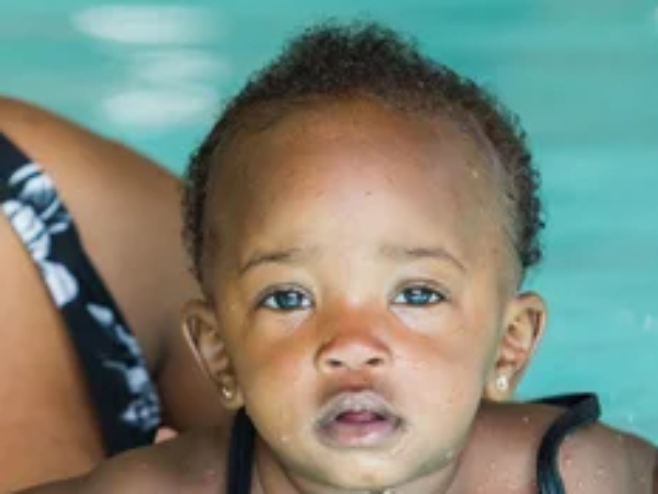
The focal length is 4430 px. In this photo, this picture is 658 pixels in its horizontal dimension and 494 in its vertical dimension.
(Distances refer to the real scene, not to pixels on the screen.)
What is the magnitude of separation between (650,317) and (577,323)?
0.11 meters

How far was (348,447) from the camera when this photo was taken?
476 cm

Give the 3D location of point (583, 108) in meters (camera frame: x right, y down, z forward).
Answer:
(0.45, -0.25, 7.89)

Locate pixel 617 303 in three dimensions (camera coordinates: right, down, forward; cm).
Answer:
(44, 9, 685)

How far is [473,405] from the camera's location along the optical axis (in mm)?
4864

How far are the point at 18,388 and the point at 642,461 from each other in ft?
2.42

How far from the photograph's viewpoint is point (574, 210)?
7343 mm

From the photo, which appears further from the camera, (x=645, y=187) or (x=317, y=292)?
(x=645, y=187)

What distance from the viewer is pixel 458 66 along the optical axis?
816cm

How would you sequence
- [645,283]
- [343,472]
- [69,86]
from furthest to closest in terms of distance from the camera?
[69,86] → [645,283] → [343,472]

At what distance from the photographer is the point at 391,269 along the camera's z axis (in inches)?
189

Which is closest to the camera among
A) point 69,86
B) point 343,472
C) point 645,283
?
point 343,472

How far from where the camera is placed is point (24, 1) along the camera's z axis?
8.71 m

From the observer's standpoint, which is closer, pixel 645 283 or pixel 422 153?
pixel 422 153

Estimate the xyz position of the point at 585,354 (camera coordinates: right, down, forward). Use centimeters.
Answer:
(38, 16, 666)

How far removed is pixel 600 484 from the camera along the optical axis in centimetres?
512

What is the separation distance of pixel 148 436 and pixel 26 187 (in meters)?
0.37

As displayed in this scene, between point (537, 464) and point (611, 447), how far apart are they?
118 millimetres

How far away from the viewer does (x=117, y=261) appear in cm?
534

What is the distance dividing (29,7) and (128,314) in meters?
3.36

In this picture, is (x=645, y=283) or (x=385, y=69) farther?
(x=645, y=283)

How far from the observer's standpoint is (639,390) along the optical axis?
21.2ft

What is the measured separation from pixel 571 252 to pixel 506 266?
7.12ft
